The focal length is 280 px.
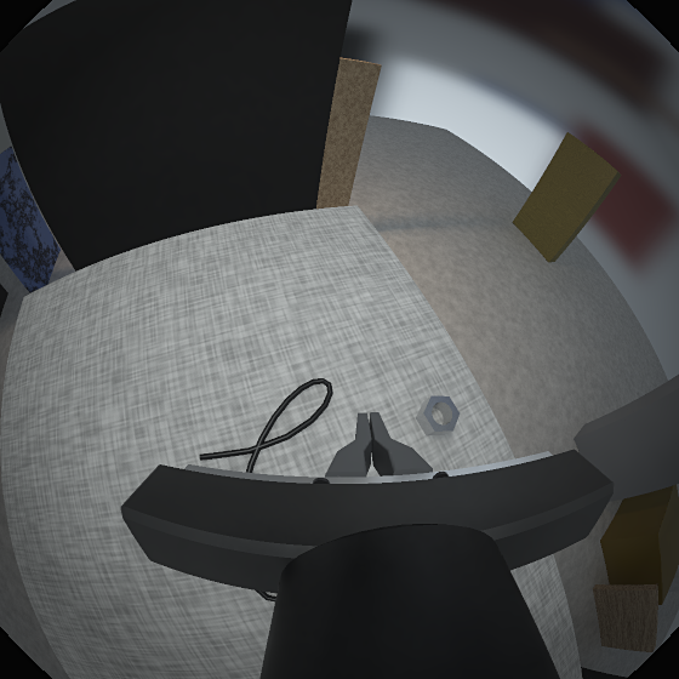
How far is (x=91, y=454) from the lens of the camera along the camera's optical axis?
160 millimetres

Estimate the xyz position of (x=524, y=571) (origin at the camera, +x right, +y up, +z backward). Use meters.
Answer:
(0.183, -0.230, -0.160)

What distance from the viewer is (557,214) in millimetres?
1805

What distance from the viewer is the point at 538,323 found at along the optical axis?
158.6 cm

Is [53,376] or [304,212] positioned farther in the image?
[304,212]

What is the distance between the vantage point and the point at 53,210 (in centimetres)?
26.7

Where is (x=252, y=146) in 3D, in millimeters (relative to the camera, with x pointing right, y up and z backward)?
(-154, 344, -391)

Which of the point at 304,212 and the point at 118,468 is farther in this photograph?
the point at 304,212

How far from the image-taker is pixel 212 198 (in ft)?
1.469

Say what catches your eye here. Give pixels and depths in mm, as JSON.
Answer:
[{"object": "nut", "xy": [445, 411], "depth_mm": 233}]

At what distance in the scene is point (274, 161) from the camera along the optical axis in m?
0.438

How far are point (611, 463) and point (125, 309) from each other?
79.39 inches

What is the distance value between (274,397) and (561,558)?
1.759m

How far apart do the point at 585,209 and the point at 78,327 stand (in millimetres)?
2960

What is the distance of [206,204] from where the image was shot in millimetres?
452

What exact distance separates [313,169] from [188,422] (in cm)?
50.7

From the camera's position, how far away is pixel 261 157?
418mm

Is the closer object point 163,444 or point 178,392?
point 163,444
